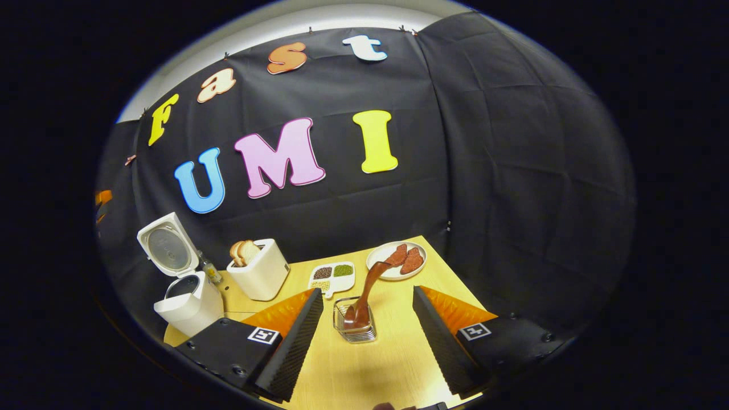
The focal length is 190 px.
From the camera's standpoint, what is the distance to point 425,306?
106mm

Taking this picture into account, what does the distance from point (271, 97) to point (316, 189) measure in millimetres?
513

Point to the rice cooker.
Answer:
(191, 302)

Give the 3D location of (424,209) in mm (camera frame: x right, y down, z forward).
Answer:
(285, 0, 850)

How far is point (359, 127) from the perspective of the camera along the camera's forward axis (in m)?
0.678

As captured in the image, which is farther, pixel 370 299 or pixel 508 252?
pixel 508 252

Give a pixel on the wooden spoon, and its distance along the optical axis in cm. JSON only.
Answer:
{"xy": [364, 290], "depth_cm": 32.3}

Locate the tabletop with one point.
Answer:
[392,364]

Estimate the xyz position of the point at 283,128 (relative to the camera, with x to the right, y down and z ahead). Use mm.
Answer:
(-326, -370, 617)

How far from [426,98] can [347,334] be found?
1.015 meters

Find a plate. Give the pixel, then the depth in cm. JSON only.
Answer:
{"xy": [391, 273], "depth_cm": 52.7}

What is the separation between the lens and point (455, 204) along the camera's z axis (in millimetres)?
860

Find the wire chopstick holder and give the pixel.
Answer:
[353, 327]

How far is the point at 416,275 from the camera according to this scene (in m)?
0.498

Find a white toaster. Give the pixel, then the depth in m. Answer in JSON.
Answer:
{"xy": [258, 277], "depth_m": 0.449}

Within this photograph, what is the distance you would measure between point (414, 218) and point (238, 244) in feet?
2.454

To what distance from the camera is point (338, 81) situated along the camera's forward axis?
1.946ft

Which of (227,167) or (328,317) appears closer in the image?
(328,317)

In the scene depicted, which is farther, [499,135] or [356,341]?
[499,135]

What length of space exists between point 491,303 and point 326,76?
1528mm

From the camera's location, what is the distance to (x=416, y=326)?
1.045 feet

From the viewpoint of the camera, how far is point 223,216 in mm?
672

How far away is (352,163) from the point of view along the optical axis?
719 millimetres
